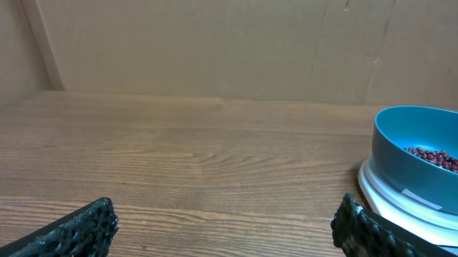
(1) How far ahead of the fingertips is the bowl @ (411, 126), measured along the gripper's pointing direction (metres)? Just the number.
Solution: 0.248
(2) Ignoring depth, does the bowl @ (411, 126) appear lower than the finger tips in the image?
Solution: no
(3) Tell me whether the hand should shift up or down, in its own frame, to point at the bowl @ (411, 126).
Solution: down
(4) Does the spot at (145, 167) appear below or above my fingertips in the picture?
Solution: above
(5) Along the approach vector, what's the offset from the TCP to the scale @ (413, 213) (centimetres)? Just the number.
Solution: 12.6
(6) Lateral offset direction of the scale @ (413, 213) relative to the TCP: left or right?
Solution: right
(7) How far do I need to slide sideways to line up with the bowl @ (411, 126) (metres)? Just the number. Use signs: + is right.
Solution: 0.277
